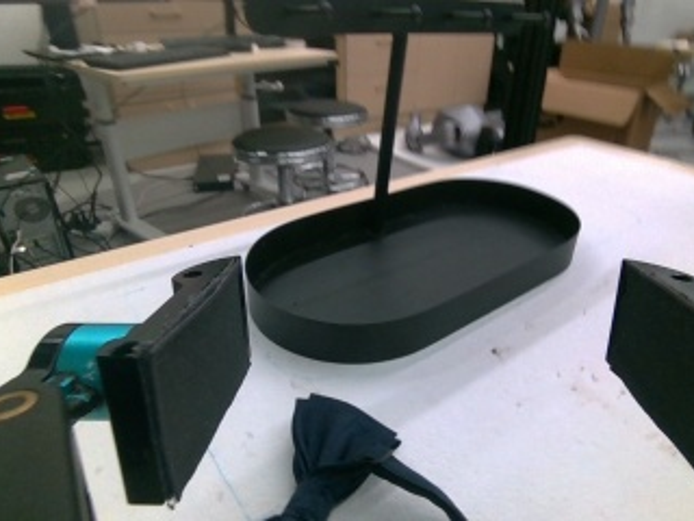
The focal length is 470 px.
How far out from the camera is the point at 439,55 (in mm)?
3197

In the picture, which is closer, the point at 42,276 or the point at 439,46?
the point at 42,276

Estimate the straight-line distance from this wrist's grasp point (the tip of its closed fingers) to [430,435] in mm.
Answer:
153

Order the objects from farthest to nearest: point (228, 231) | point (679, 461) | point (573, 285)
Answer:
point (228, 231), point (573, 285), point (679, 461)

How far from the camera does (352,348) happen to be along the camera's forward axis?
0.28 m

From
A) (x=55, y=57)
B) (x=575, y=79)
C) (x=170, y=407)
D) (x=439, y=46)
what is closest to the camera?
(x=170, y=407)

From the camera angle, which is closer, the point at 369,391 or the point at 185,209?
the point at 369,391

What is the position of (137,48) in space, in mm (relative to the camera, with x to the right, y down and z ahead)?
(-650, -661, 1514)

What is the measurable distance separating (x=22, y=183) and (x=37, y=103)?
1.18 m

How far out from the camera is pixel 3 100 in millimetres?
2259

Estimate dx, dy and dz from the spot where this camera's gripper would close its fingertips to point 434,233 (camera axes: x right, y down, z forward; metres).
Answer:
(0.065, -0.033, 0.325)

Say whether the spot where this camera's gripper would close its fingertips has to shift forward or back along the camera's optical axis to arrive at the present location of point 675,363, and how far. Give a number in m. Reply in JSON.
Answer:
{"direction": "back", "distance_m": 0.035}

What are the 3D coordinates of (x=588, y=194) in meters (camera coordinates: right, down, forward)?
(0.280, -0.077, 0.525)

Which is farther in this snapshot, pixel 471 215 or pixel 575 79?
pixel 575 79

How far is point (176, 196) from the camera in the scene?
222.9 centimetres

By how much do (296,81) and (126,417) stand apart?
9.202 feet

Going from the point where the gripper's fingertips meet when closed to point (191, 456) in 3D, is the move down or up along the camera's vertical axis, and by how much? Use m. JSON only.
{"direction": "down", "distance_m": 0.024}

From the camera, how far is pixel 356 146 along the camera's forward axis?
2.76 m

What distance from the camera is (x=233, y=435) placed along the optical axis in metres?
0.24

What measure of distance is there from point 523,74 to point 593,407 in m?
1.48

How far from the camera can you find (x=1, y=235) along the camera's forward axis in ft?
4.38

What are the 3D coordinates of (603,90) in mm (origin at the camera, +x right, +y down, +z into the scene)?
(1063, -706, 1863)

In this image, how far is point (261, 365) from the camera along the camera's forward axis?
28.7cm

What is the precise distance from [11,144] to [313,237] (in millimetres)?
2537

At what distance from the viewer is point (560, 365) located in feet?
0.92

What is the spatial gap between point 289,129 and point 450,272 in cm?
133.7

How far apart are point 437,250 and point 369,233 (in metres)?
0.07
